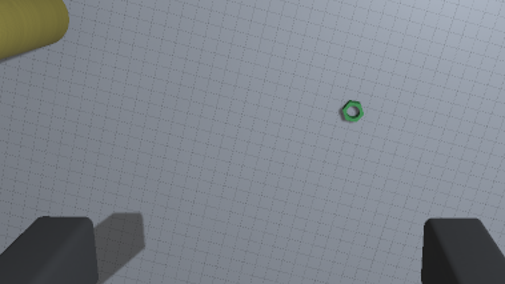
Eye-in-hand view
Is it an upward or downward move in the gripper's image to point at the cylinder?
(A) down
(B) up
(B) up
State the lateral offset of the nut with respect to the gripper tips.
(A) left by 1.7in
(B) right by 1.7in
(B) right by 1.7in
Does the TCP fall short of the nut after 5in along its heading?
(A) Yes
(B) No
(A) Yes
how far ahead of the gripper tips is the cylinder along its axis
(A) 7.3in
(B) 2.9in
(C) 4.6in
(A) 7.3in
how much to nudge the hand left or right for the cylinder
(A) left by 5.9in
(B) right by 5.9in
(A) left by 5.9in
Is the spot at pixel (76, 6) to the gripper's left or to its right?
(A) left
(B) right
(A) left
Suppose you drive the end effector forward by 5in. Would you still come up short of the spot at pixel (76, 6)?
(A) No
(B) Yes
(B) Yes
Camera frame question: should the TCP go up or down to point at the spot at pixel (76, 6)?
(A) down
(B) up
(B) up
